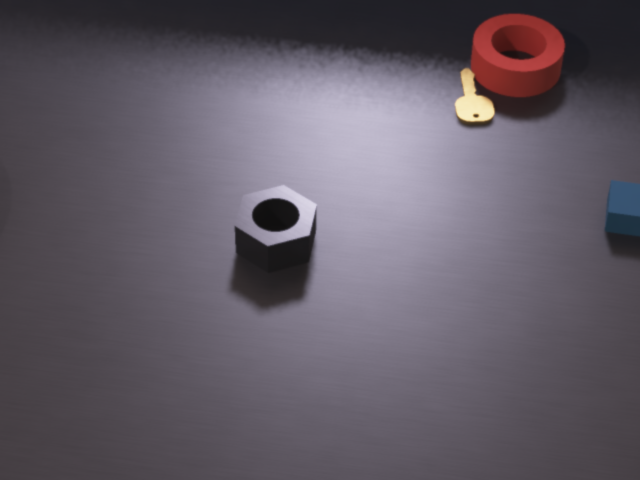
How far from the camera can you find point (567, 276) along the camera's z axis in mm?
798

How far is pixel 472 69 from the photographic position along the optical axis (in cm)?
90.7

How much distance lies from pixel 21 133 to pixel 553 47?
30.5 cm

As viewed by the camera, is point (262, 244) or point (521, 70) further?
point (521, 70)

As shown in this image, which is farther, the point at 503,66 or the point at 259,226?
the point at 503,66

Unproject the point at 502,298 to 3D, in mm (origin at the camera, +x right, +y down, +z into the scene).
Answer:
(92, 29, 787)

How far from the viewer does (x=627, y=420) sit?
73.4 centimetres

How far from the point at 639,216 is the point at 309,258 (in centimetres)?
17.2

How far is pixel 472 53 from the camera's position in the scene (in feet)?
2.967

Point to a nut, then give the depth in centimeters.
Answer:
[275, 213], 81.4 centimeters

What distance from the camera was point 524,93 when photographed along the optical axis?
89.2 centimetres

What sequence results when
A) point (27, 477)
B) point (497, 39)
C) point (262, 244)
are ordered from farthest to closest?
point (497, 39), point (262, 244), point (27, 477)

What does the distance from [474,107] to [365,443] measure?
24.2cm

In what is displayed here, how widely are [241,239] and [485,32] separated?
212 mm

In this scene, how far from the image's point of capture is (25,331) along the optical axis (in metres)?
0.768

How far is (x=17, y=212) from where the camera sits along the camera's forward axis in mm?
825

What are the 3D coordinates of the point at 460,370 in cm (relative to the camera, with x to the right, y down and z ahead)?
(6.8, 6.3, 75.4)

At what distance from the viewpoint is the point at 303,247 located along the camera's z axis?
79.2cm
